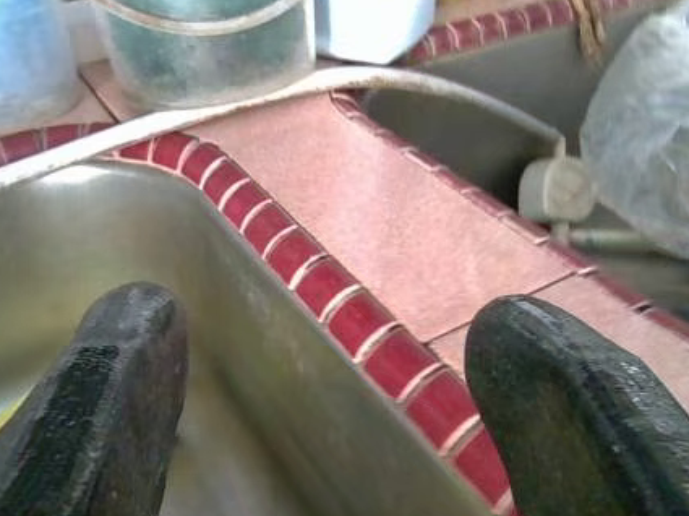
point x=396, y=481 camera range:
20 cm
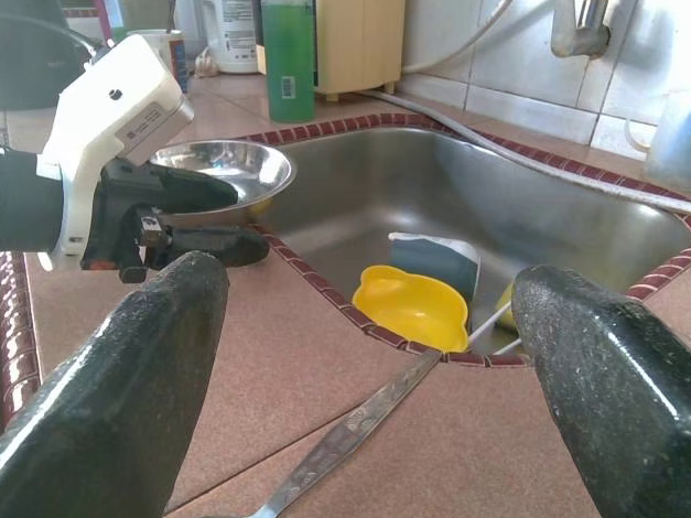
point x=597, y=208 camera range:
43 cm
